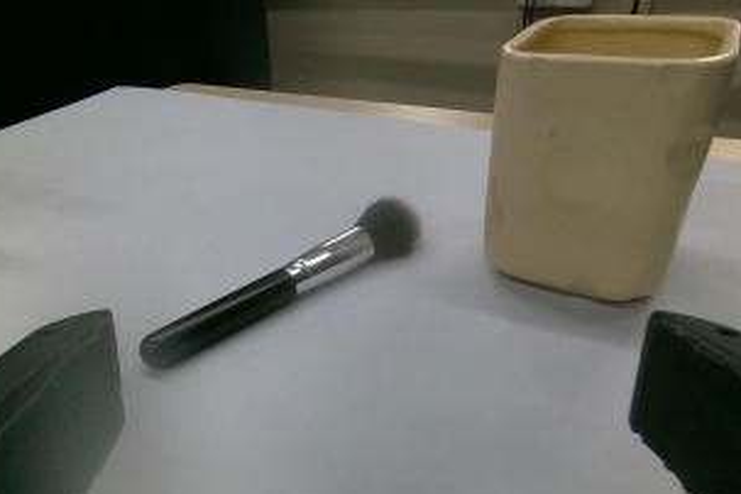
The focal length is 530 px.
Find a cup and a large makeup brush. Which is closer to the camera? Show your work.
Cup: at (615, 81), depth ≈ 19.1 cm
Large makeup brush: at (380, 238), depth ≈ 28.8 cm
Compare the depths: 19.1 < 28.8
Answer: cup
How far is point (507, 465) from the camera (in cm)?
18.2
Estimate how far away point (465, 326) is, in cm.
24.3
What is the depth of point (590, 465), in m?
0.178
